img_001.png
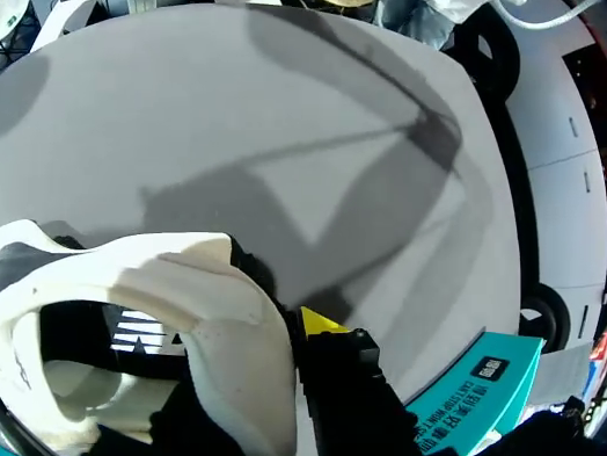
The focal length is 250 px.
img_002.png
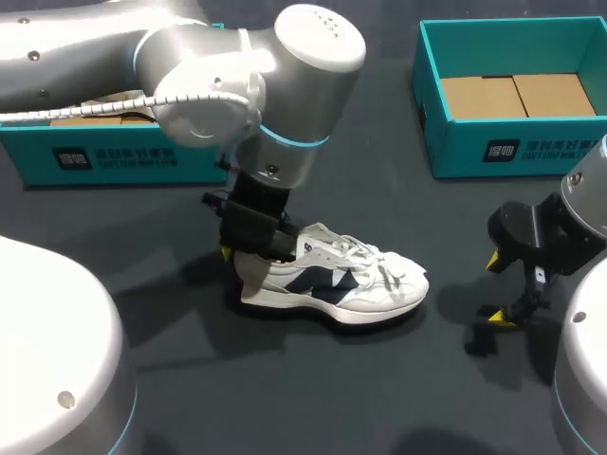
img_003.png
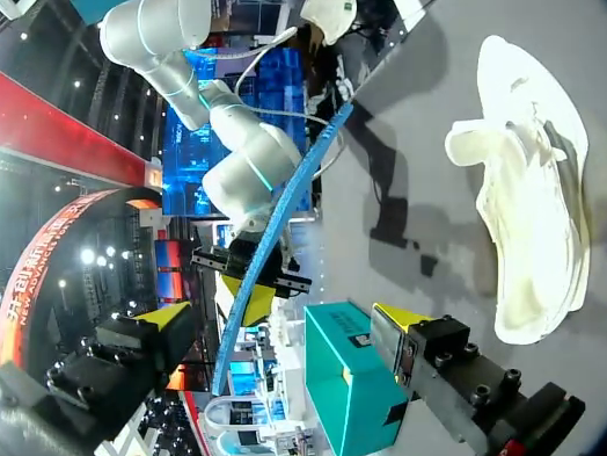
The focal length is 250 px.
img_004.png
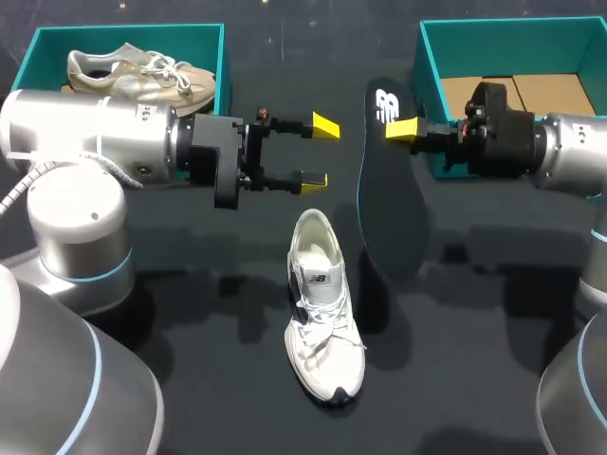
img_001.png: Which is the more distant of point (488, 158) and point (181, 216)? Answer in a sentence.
I think point (488, 158).
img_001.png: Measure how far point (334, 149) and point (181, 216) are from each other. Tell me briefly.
Around 17.0 cm, point to point.
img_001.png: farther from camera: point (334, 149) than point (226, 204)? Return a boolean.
true
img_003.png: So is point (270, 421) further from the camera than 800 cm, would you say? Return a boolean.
false
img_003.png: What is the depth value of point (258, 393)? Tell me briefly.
526.5 cm.
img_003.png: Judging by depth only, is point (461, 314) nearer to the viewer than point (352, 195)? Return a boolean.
true
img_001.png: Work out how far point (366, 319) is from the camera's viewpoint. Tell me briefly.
Close to 24.9 cm.
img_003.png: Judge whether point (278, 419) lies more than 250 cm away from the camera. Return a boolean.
true
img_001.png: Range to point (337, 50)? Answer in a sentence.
I'd say 28.1 cm.
